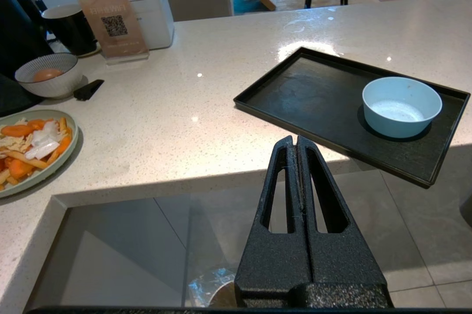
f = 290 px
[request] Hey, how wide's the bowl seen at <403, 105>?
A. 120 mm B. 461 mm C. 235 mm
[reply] A
